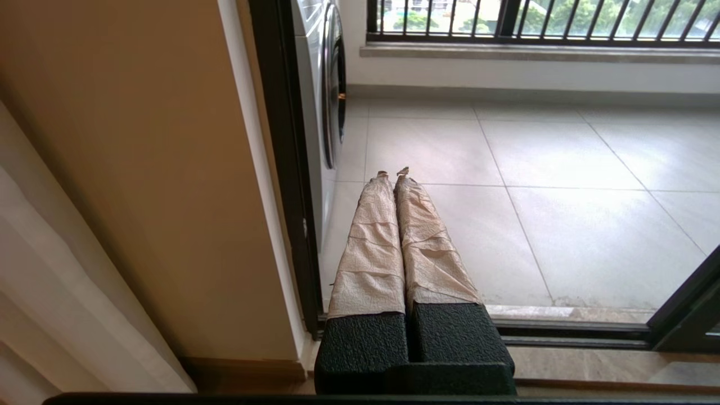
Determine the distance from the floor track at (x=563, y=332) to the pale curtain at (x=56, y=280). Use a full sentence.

A string stretched from the floor track at (x=563, y=332) to the pale curtain at (x=56, y=280) would measure 118.2 cm.

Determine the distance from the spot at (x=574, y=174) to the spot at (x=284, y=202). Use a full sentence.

A string stretched from the spot at (x=574, y=174) to the spot at (x=284, y=202) would measure 149.1 cm.

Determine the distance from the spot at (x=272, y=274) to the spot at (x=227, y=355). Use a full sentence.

A string stretched from the spot at (x=272, y=274) to the spot at (x=227, y=355) would measure 37.4 cm.

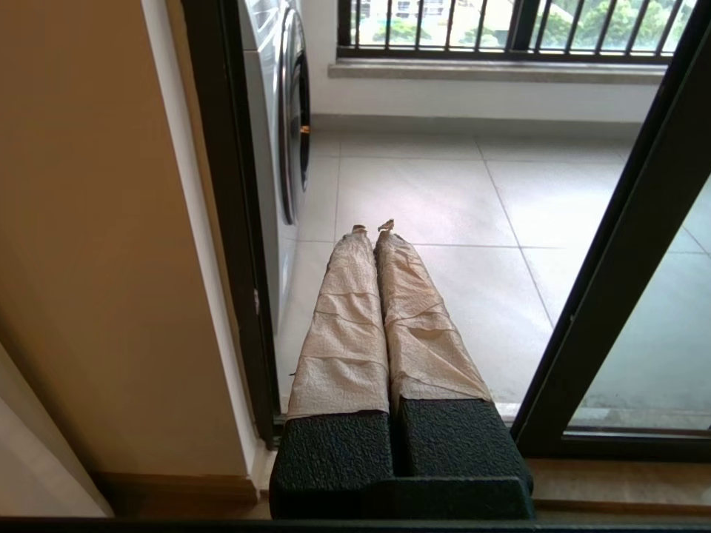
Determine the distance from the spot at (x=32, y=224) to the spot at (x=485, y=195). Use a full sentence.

A string stretched from the spot at (x=32, y=224) to the spot at (x=485, y=195) would measure 158.8 cm.

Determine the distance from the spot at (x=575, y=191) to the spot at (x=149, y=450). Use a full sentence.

A string stretched from the spot at (x=575, y=191) to the spot at (x=149, y=450) would measure 170.2 cm.

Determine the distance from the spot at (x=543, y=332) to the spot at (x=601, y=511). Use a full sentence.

A string stretched from the spot at (x=543, y=332) to the spot at (x=601, y=511) would measure 49.1 cm.

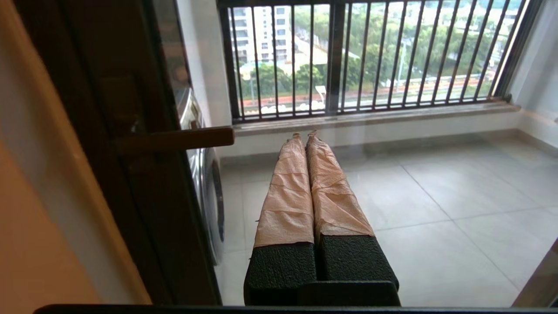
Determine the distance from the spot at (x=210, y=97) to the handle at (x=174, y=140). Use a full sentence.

A string stretched from the spot at (x=210, y=97) to the handle at (x=174, y=140) would measure 166.7 cm.

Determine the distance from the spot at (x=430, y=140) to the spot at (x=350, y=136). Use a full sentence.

A string stretched from the spot at (x=430, y=140) to the spot at (x=350, y=136) would measure 72.1 cm.

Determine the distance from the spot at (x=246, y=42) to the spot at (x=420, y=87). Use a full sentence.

A string stretched from the spot at (x=246, y=42) to the spot at (x=420, y=87) would measure 139.3 cm.

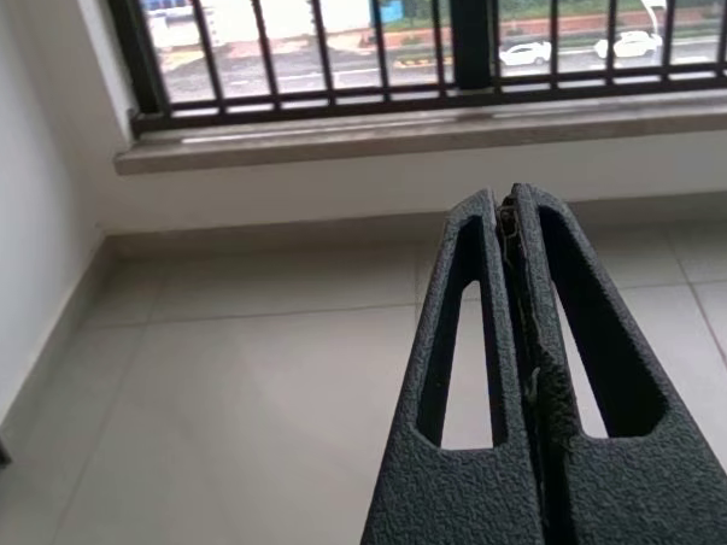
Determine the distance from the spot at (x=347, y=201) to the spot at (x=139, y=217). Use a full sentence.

A string stretched from the spot at (x=347, y=201) to the spot at (x=139, y=217) would measure 48.3 cm.

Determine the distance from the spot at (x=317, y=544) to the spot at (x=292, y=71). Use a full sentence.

A string stretched from the spot at (x=317, y=544) to the spot at (x=292, y=71) would measure 100.7 cm.

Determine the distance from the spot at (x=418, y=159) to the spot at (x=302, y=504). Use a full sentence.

A string stretched from the spot at (x=418, y=159) to the spot at (x=302, y=504) would measure 77.1 cm.

